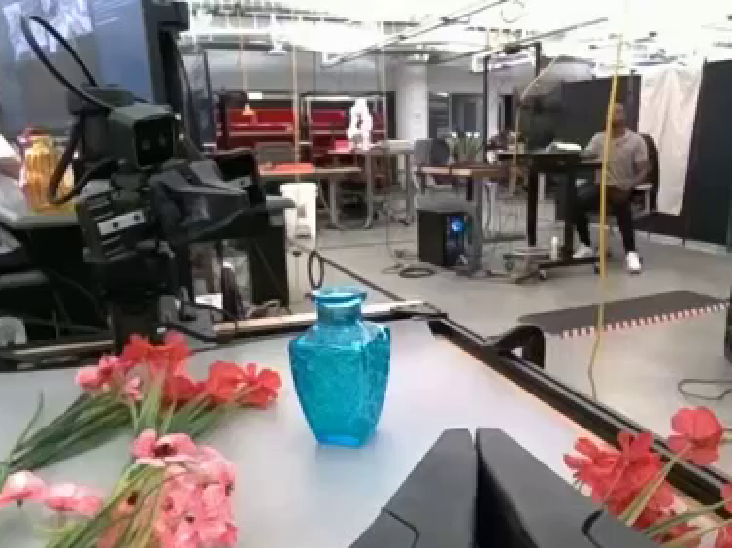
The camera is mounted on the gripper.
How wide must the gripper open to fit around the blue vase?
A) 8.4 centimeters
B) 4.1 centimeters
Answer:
A
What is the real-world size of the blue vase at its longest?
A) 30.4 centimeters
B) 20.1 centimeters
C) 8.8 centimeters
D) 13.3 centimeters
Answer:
D
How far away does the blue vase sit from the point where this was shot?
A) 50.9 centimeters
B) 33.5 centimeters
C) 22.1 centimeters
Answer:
A
